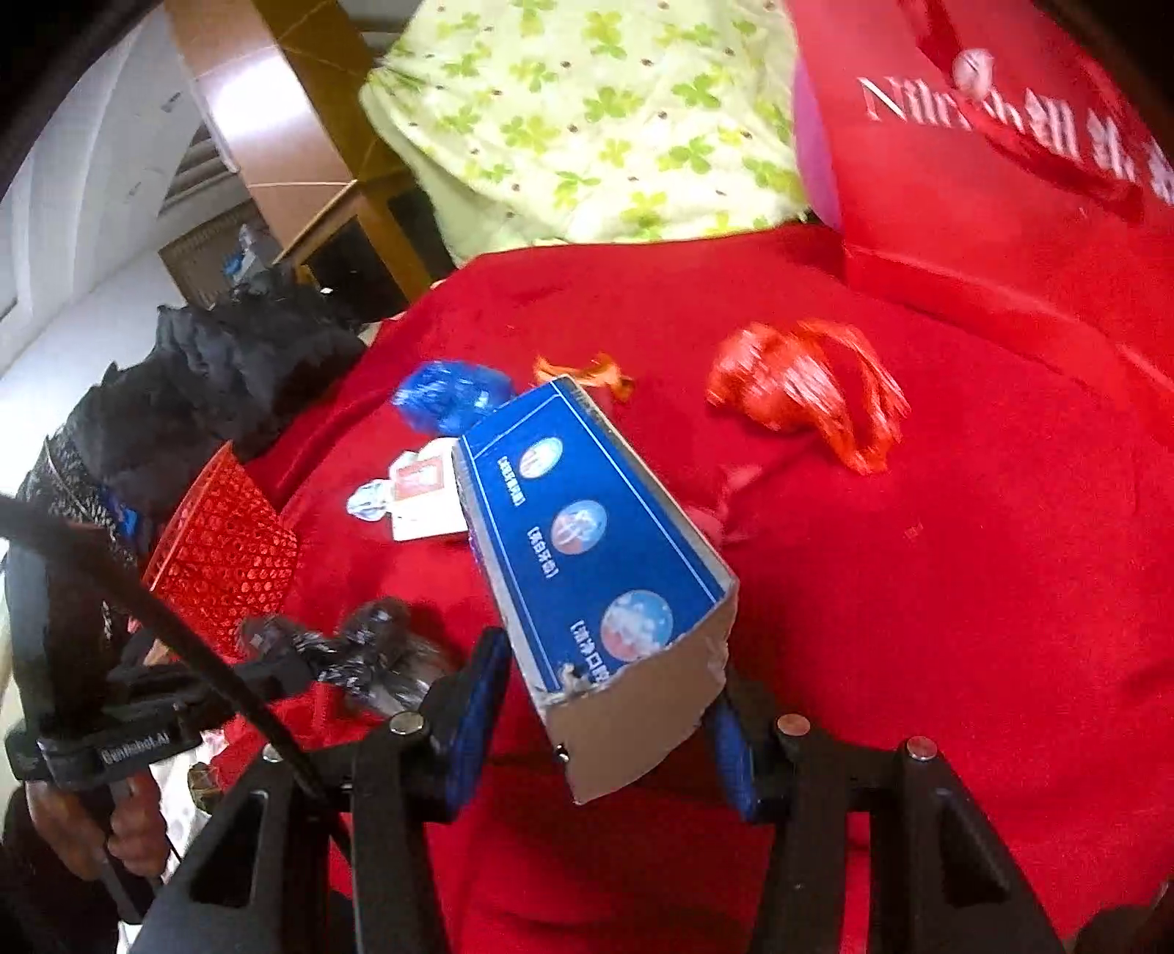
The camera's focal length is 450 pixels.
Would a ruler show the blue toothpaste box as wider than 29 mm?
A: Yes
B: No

A

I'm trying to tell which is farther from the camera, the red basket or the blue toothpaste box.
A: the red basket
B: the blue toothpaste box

A

